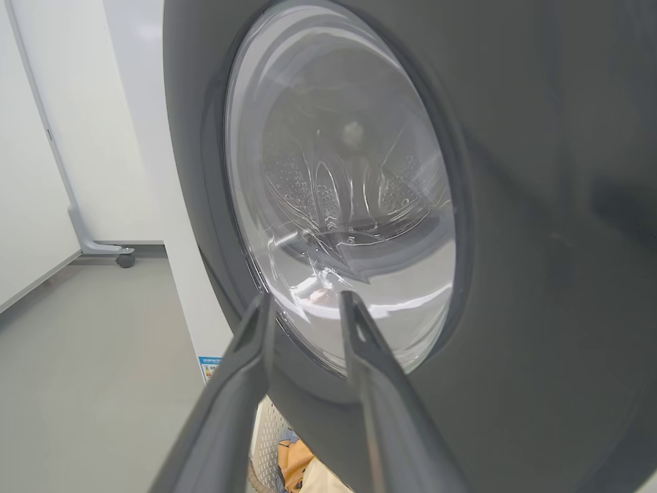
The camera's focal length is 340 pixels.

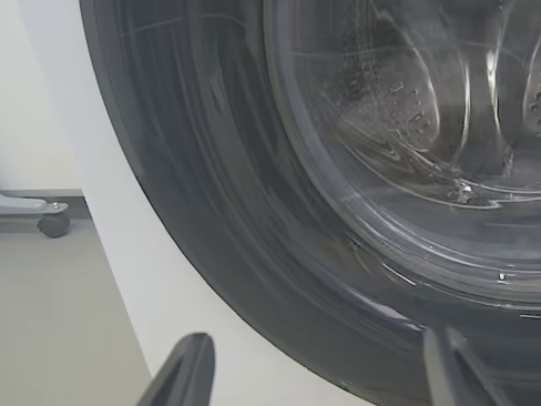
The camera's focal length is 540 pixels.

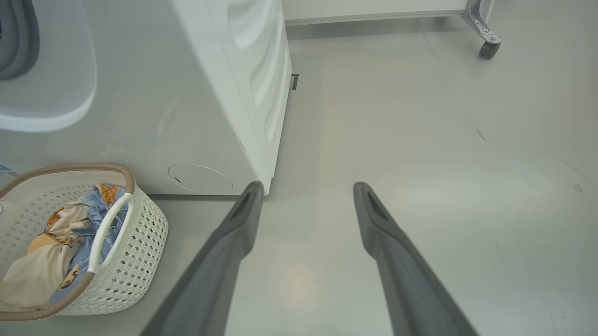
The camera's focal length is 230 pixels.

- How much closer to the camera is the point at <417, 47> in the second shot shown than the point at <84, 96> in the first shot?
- 22.4 inches
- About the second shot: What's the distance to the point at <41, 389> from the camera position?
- 30.5 inches
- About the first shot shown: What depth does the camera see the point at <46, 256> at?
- 38.1 inches
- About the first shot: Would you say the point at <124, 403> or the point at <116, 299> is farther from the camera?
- the point at <116, 299>
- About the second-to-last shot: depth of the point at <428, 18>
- 14.1 inches
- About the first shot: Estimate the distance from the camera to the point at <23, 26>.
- 33.5 inches
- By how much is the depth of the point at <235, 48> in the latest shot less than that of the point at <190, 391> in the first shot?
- 14.3 inches
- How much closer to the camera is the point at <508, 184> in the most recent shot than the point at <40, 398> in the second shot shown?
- 12.6 inches
